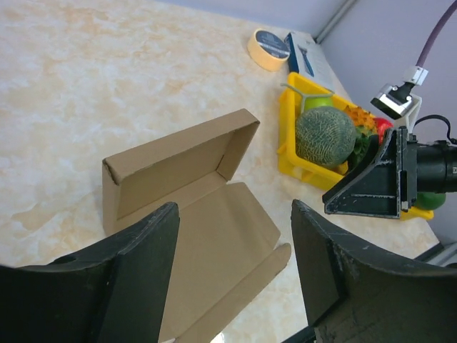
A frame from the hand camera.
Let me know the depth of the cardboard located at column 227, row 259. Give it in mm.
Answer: 402 millimetres
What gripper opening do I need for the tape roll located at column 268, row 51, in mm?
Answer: 100 millimetres
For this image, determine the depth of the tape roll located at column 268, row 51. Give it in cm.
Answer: 65.1 centimetres
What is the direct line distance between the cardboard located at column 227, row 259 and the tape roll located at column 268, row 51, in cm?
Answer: 48.5 centimetres
